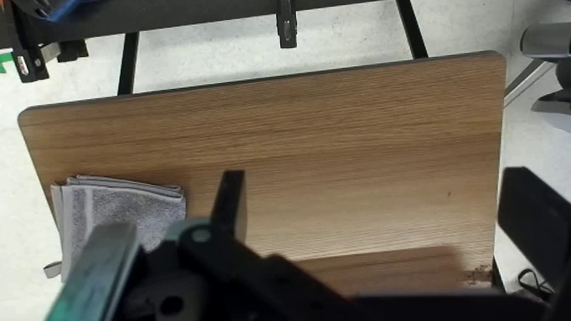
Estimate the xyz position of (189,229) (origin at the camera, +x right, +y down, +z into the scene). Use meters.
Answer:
(-0.023, 0.017, 0.116)

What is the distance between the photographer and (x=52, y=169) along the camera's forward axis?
644 mm

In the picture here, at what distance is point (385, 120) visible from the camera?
612 mm

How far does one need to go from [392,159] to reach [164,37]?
983 mm

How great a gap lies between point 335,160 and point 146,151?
0.252m

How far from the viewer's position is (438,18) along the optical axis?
1.382 meters

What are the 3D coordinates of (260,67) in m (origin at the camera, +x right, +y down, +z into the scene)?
(-0.077, -0.287, 1.440)

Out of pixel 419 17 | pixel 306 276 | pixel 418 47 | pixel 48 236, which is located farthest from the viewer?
pixel 48 236

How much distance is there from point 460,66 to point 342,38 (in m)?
0.863

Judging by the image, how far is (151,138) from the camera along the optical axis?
62.3 cm

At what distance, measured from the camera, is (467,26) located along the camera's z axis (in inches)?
54.81

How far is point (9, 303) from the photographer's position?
1.804 m

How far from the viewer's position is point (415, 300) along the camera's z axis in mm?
96

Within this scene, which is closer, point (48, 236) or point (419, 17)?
point (419, 17)

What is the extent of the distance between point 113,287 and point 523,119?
1624 millimetres

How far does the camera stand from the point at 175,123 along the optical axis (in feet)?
2.015

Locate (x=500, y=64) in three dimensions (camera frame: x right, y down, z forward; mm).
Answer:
(268, -120, 576)

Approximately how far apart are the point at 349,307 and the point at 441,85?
1.806 feet

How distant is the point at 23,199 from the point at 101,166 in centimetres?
116.0

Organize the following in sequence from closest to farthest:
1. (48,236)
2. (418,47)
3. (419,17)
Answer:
(418,47), (419,17), (48,236)

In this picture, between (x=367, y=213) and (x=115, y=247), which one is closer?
(x=115, y=247)

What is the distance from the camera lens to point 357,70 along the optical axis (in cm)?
58.3

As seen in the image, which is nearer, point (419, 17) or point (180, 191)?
point (180, 191)
